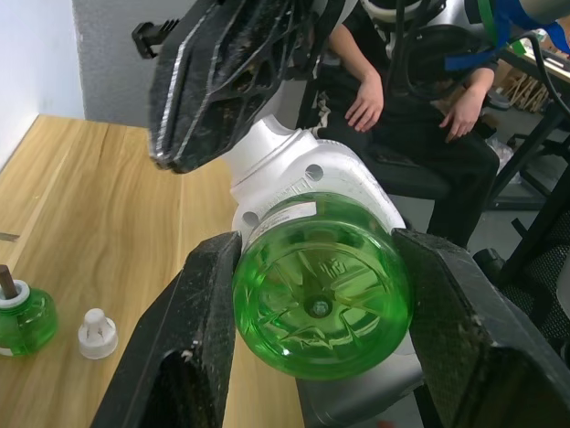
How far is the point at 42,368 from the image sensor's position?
270 millimetres

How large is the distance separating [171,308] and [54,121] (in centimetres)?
53.1

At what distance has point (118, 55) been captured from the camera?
64.4 cm

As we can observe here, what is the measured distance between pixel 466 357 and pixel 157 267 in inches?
13.24

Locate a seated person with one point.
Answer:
(406,112)

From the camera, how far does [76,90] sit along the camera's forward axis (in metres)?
0.634

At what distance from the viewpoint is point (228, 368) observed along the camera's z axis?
0.076 meters

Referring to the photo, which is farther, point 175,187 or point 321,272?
point 175,187

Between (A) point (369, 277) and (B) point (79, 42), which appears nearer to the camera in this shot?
(A) point (369, 277)

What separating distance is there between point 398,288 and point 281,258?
28 mm

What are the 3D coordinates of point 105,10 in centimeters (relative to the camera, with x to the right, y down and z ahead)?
(-29.8, -33.7, 59.4)

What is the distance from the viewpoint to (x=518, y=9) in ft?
0.694

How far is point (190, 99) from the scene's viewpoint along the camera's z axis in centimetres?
7.5

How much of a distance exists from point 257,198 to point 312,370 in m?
0.061

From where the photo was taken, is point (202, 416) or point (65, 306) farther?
point (65, 306)

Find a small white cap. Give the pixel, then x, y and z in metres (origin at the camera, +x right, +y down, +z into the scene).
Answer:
[97,333], at (-0.139, 0.088, 0.266)

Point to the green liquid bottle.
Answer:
[319,292]

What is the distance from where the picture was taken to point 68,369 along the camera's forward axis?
0.274m

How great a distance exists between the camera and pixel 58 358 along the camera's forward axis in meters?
0.276

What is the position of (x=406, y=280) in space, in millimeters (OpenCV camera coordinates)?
(29, 16, 85)
